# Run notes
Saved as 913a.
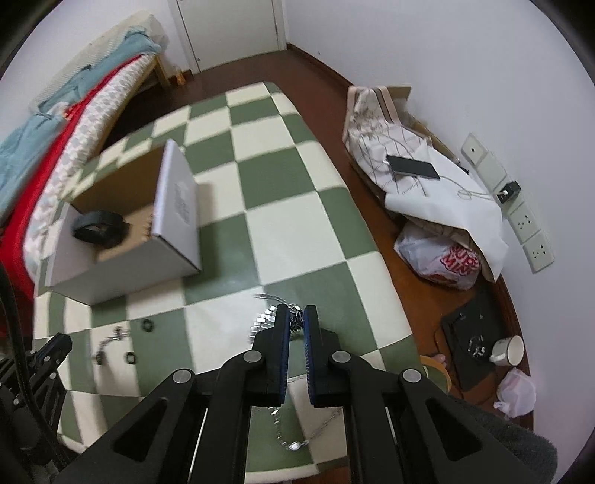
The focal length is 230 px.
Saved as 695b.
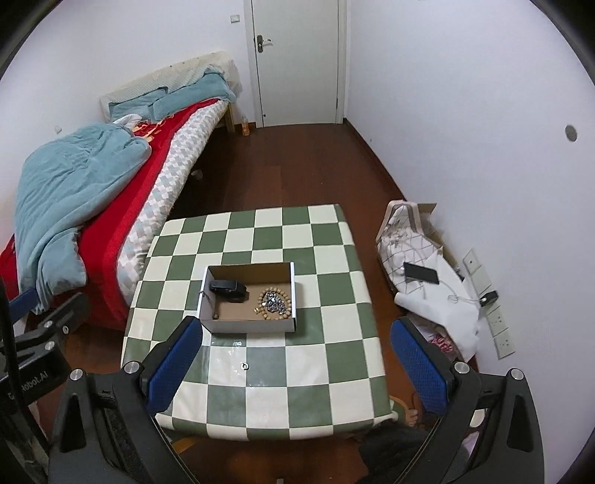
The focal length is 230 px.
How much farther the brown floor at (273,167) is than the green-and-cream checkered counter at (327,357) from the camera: 124 cm.
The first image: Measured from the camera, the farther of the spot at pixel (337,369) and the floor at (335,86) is the floor at (335,86).
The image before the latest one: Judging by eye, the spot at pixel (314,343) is 8 cm from the camera.
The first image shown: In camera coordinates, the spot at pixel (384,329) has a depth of 17 cm.
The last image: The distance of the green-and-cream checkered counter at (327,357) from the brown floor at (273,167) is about 151 cm.
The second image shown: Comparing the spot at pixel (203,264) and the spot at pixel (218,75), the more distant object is the spot at pixel (218,75).
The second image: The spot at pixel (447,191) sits 84 cm from the camera.
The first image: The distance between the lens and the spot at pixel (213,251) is 21 cm.
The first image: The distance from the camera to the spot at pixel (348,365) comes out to 7 cm.
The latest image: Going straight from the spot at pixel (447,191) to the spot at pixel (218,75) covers 205 cm.
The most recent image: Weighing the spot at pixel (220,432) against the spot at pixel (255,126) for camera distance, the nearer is the spot at pixel (220,432).
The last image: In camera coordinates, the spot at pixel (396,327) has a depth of 11 cm.
